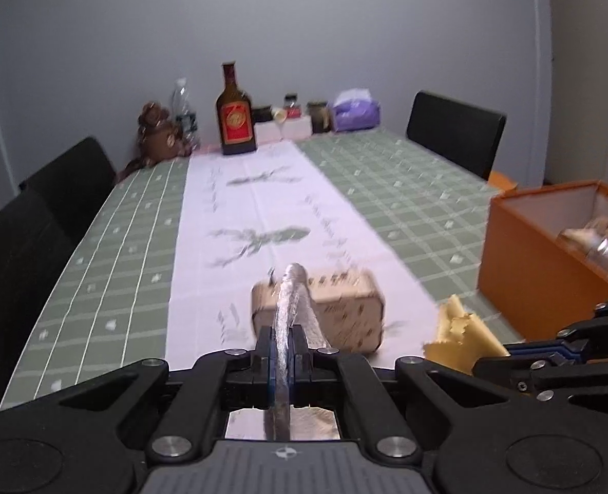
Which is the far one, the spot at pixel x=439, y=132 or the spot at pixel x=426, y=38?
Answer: The spot at pixel x=426, y=38.
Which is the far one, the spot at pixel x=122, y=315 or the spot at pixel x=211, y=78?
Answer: The spot at pixel x=211, y=78.
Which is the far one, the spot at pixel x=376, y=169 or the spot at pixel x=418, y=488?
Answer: The spot at pixel x=376, y=169.
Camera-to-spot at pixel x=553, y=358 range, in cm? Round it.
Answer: ~14 cm.
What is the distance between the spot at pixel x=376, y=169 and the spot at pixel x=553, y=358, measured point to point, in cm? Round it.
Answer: ~72 cm.
